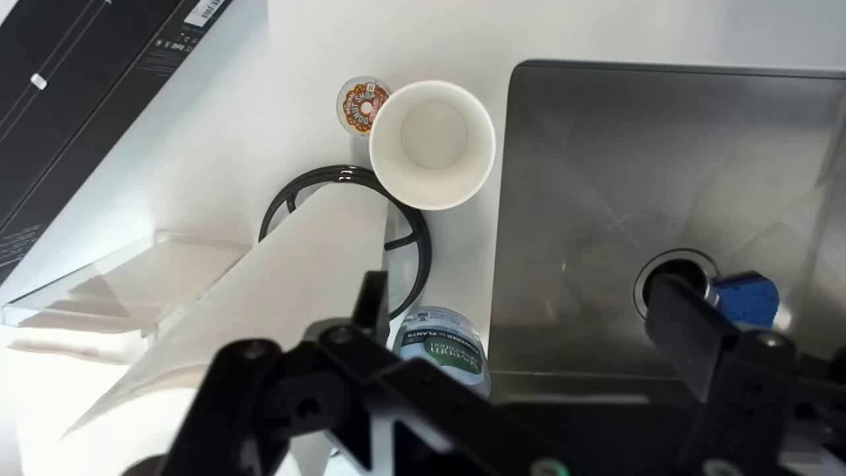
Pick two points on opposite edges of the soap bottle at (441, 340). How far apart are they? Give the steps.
Physical span ≈ 8.7 cm
Opposite edges: (402, 322), (486, 361)
Span in pixels = sqrt((486 - 402)^2 + (361 - 322)^2) = 93 px
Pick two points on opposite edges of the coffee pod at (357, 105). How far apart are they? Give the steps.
Physical span ≈ 4.8 cm
Opposite edges: (346, 129), (373, 77)
Span in pixels = sqrt((373 - 346)^2 + (129 - 77)^2) = 59 px
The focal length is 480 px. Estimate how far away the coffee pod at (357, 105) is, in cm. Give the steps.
Distance from the camera = focal length * physical span / span in pixels = 480 * 4.8 / 59 = 39.1 cm
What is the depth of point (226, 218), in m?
0.48
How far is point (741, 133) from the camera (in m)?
0.61
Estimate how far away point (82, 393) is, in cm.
31.6
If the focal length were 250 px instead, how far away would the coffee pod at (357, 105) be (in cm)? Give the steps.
Distance from the camera = focal length * physical span / span in pixels = 250 * 4.8 / 59 = 20.3 cm
